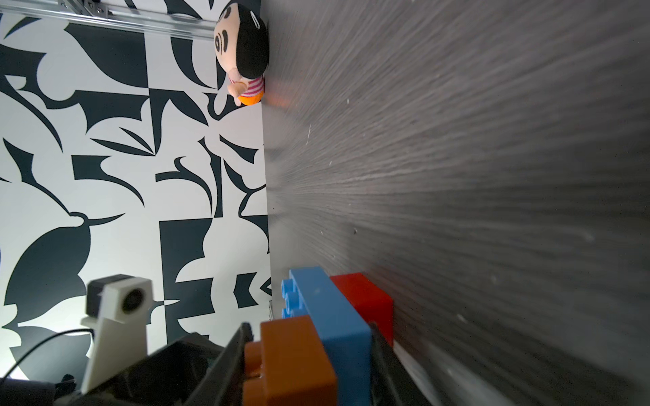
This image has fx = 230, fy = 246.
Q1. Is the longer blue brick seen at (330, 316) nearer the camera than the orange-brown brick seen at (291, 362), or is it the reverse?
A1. The orange-brown brick.

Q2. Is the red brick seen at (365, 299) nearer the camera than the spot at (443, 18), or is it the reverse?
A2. The spot at (443, 18).

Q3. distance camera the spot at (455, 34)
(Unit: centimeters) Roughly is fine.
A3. 6 centimeters.

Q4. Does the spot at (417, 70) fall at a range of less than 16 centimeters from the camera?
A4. Yes.

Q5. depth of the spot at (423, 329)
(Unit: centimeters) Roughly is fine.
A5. 8 centimeters.

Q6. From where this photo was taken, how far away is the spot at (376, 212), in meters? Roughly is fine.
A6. 0.11 meters.

